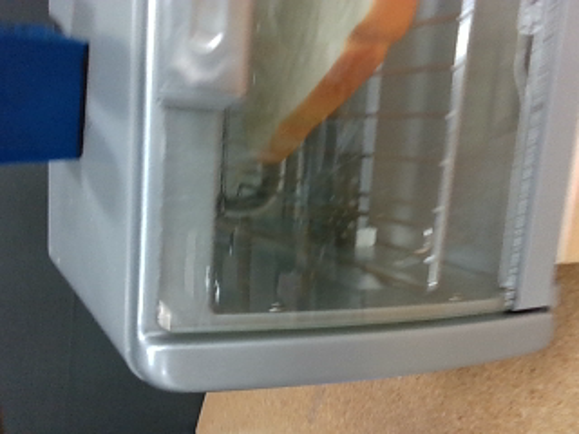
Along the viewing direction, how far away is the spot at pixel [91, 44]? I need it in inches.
8.9
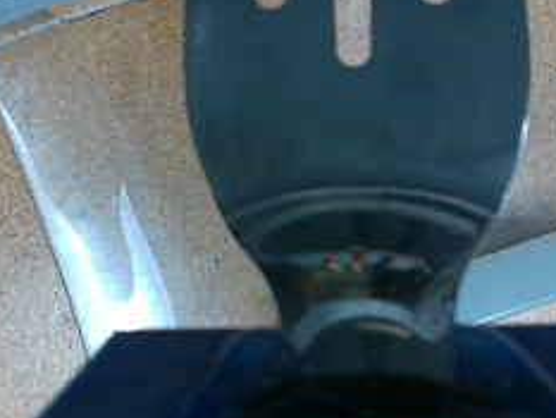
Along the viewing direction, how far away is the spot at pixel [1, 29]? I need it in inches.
10.1
